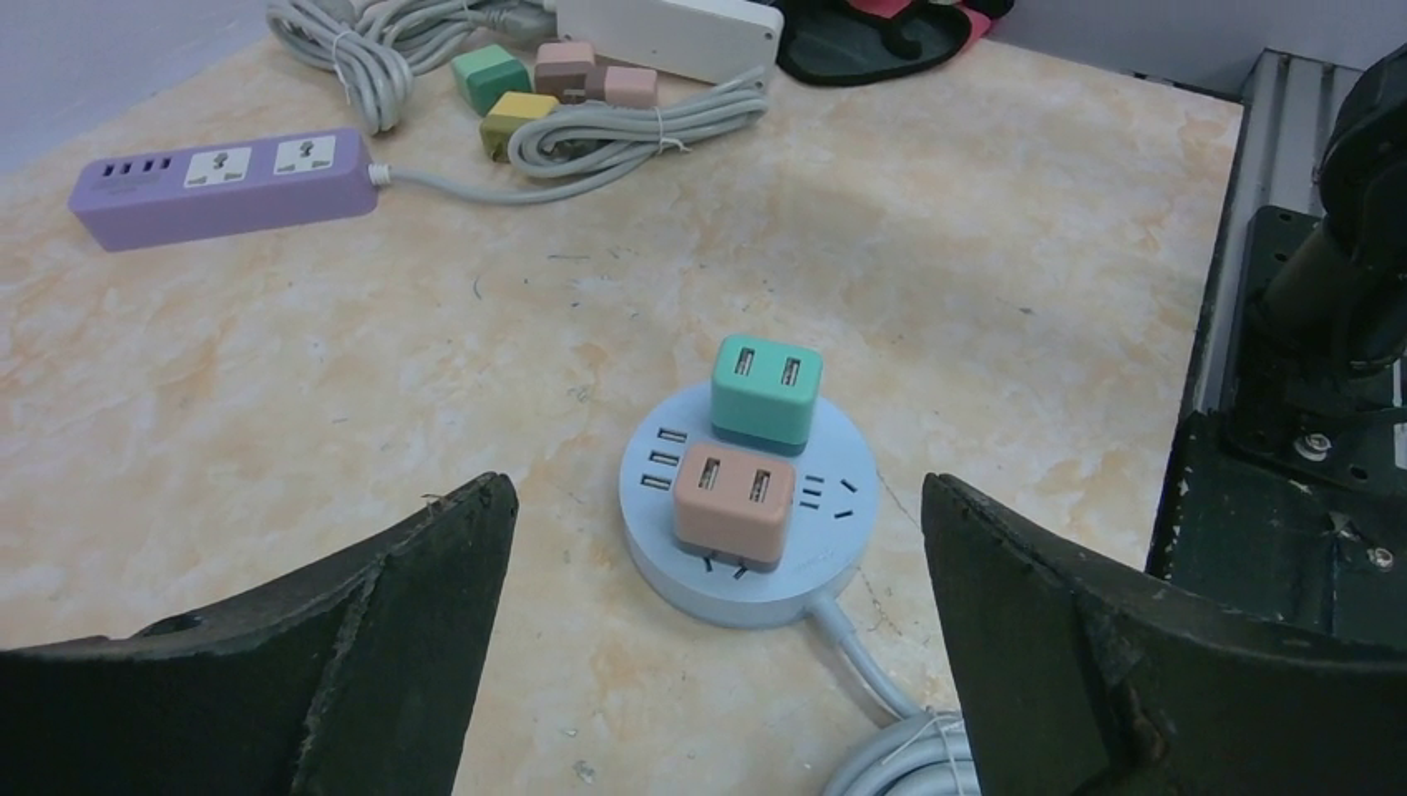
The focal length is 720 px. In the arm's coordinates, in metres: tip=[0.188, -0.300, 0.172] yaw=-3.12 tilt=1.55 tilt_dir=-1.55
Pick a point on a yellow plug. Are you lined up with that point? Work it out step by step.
Yellow plug: at (520, 108)
Spot straight below the gripper: (726, 709)
Gap right in the picture: about -0.129 m
Gap up in the picture: about 0.359 m
Picture right, in the arm's axes = (cos(yaw), sin(yaw)) = (cos(-3.12), sin(-3.12)) = (-1.000, -0.022)
Picture up, in the arm's axes = (-sin(yaw), cos(yaw)) = (0.022, -1.000)
Move = gap right * picture right + gap up * picture up = -0.129 * (-1.000, -0.022) + 0.359 * (0.022, -1.000) = (0.137, -0.356) m
Goal = tip + move = (0.188, -0.300) + (0.137, -0.356) = (0.325, -0.656) m
Length of the move = sqrt(0.137^2 + (-0.356)^2) = 0.381 m
Lined up (within 0.02 m)? 0.381 >= 0.02, so no
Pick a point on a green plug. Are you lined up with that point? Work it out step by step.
Green plug: at (490, 73)
Spot straight below the gripper: (726, 709)
Gap right in the picture: about -0.158 m
Gap up in the picture: about 0.404 m
Picture right, in the arm's axes = (cos(yaw), sin(yaw)) = (cos(-3.12), sin(-3.12)) = (-1.000, -0.022)
Picture up, in the arm's axes = (-sin(yaw), cos(yaw)) = (0.022, -1.000)
Move = gap right * picture right + gap up * picture up = -0.158 * (-1.000, -0.022) + 0.404 * (0.022, -1.000) = (0.167, -0.401) m
Goal = tip + move = (0.188, -0.300) + (0.167, -0.401) = (0.355, -0.701) m
Length of the move = sqrt(0.167^2 + (-0.401)^2) = 0.434 m
Lined up (within 0.02 m)? 0.434 >= 0.02, so no
